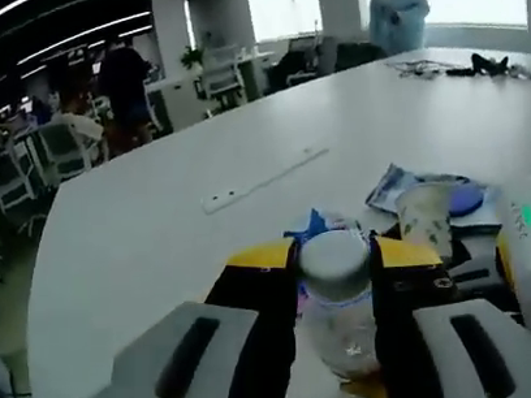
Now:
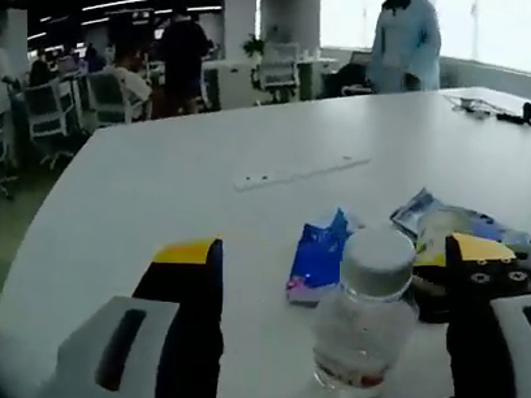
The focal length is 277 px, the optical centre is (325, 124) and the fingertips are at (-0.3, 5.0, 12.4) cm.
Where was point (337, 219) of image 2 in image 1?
[313, 219]
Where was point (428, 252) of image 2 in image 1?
[413, 234]
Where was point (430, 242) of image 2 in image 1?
[414, 222]
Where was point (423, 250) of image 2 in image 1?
[408, 231]
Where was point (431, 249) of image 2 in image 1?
[415, 230]
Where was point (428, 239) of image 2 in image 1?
[412, 219]
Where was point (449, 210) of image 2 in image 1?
[424, 181]
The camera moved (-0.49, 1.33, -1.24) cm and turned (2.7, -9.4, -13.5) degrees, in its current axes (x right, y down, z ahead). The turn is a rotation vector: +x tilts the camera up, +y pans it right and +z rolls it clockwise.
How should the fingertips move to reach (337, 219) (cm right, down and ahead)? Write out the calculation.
Match in image 1: (313, 219)
Lens distortion: small
With the camera's turn undone = (313, 219) rotated by (-2.7, 9.4, 13.5) degrees = (334, 234)
Shift in y = 234 - 219 = 15 px
Pixels from centre = 234 - 124 = 110 px
Depth = (focal length × move down - pixels from centre × move ahead) / shift = (277 × 1.33 - 110 × (-1.24)) / 15 = (368.41 - (-136.4)) / 15 = 504.81 / 15 = 33.7 cm
Right of the camera ≈ 1.5 cm
Down from the camera ≈ 11.9 cm
Offset = (right, down, depth) - fingertips = (1.5, 11.9, 33.7) - (-0.3, 5.0, 12.4) = (1.8, 6.9, 21.3) cm
Between the fingers? no
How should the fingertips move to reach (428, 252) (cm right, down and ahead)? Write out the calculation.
Match in image 1: (413, 234)
Lens distortion: too large to triangulate
Estimated depth ≈ 25.2 cm
Right of the camera ≈ 10.7 cm
Down from the camera ≈ 13.3 cm
Offset = (right, down, depth) - fingertips = (10.7, 13.3, 25.2) - (-0.3, 5.0, 12.4) = (11.0, 8.3, 12.8) cm
Between the fingers? no
